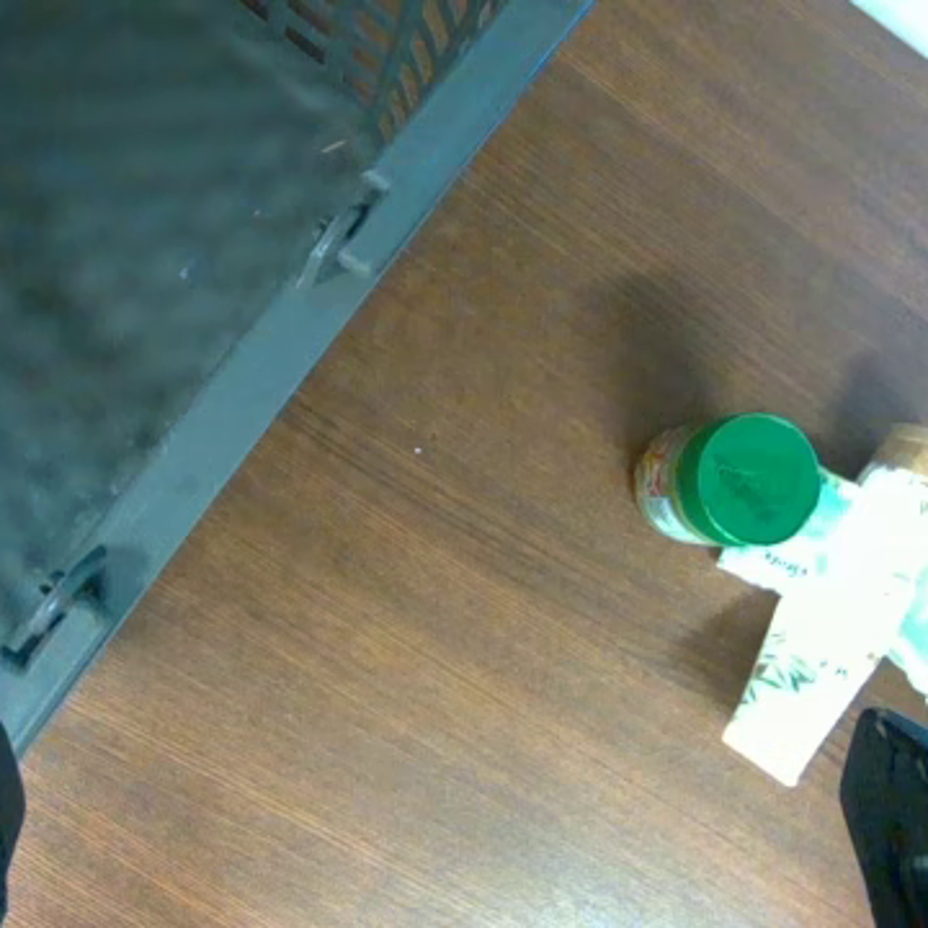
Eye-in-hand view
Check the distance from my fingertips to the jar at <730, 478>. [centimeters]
34.2 cm.

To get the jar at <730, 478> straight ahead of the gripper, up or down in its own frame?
Down.

